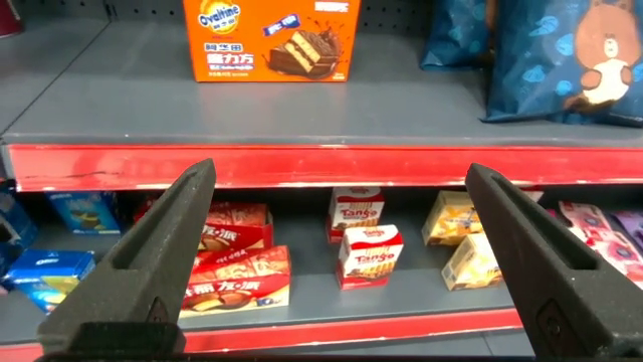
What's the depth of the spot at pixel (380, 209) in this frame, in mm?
The camera is 632 millimeters from the spot at pixel (380, 209).

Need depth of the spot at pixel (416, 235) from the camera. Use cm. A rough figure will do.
71 centimeters from the camera.

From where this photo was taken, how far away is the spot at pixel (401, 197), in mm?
About 771 millimeters.

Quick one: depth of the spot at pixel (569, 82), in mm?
Looks like 311 millimeters.

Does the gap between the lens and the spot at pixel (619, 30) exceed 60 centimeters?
No.

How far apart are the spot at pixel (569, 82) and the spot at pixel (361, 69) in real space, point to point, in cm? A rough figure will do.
Looks like 21 centimeters.

